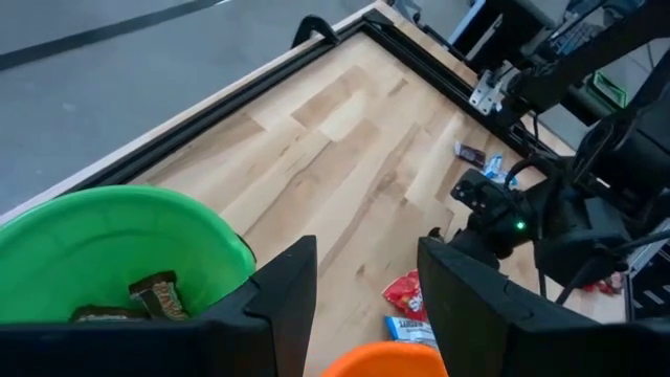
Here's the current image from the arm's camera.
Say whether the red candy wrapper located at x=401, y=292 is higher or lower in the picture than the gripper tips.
lower
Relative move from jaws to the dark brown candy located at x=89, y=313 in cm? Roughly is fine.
left: 22 cm; down: 14 cm; forward: 13 cm
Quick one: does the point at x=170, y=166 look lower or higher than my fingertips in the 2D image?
higher
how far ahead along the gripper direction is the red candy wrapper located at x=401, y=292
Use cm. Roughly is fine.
27 cm
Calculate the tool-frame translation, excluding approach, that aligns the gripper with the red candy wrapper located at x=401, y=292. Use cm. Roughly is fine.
right: 7 cm; down: 21 cm
